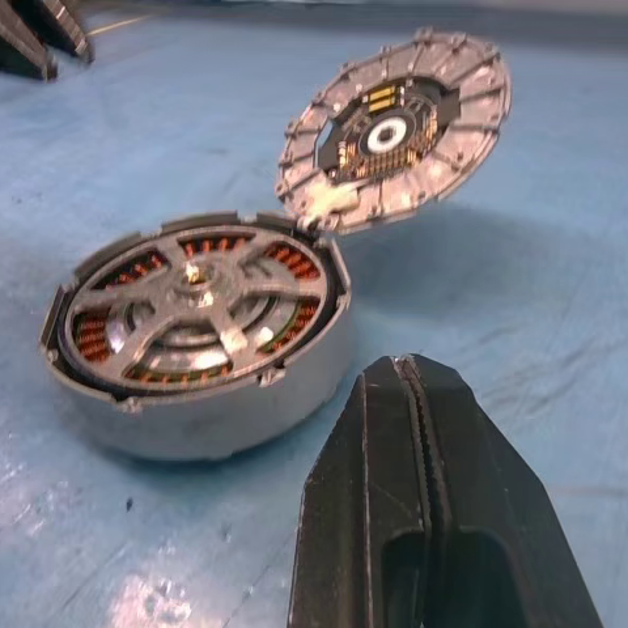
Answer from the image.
How about the motor housing, does it exceed 6.6 centimeters across?
yes
Between the spoked rotor and the motor housing, which is at greater depth?
spoked rotor
Quick one: depth of the lid, in cm? Number only.
19.6
